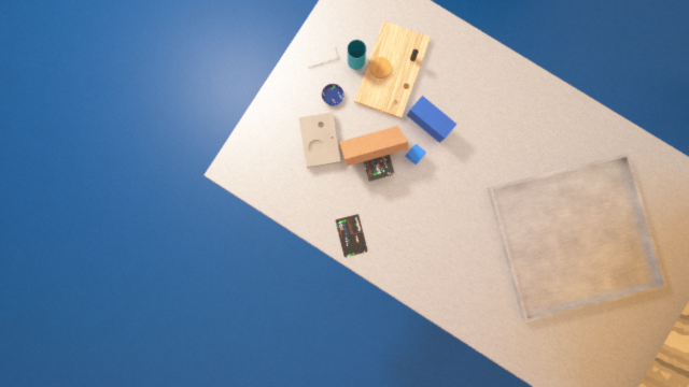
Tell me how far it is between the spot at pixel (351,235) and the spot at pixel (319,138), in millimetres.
approximately 226 millimeters
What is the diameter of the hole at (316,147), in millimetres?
approximately 35 millimeters
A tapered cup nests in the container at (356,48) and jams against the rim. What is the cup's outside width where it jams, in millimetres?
approximately 39 millimeters
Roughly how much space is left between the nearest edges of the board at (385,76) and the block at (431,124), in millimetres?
approximately 9 millimeters
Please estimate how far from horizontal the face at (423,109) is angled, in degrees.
approximately 0 deg
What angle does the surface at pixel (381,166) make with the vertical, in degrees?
approximately 90 deg
